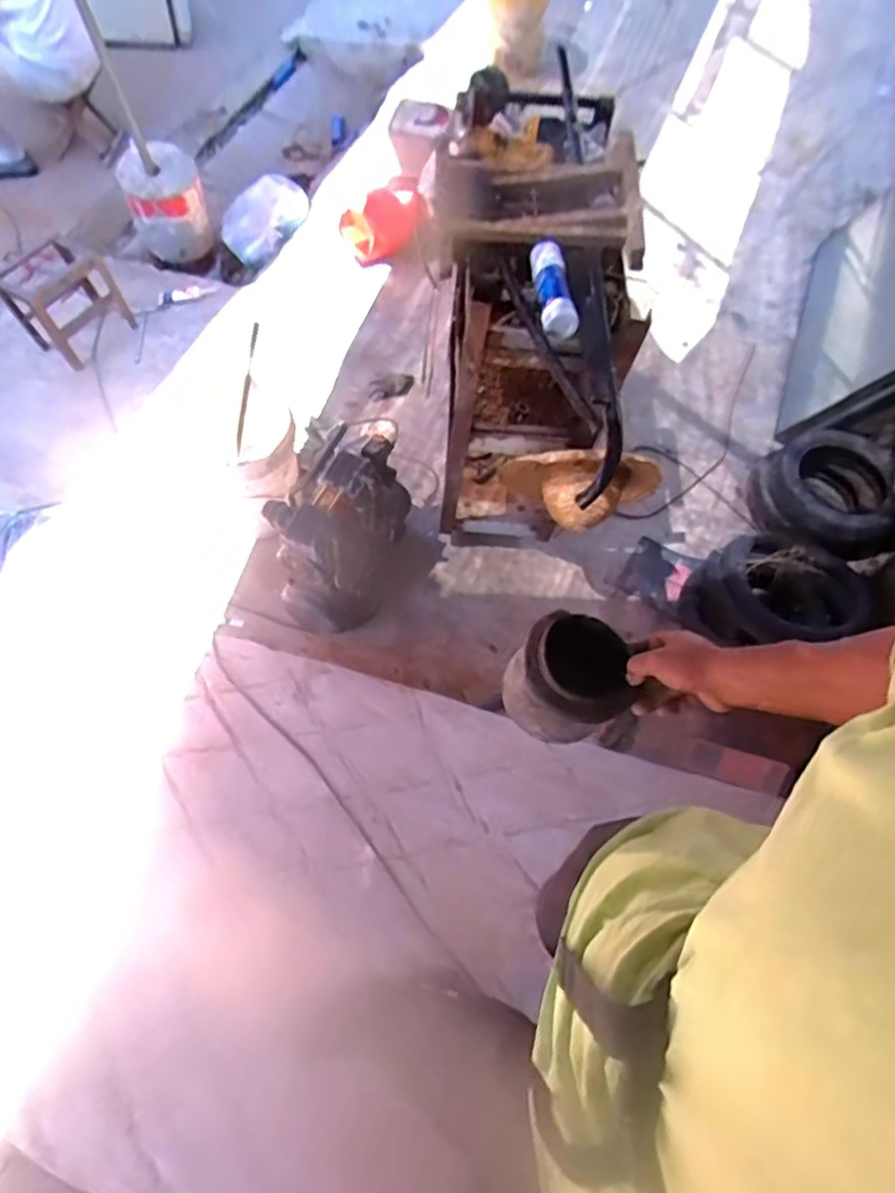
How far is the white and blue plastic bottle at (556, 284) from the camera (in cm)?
122.4
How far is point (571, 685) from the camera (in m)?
0.749
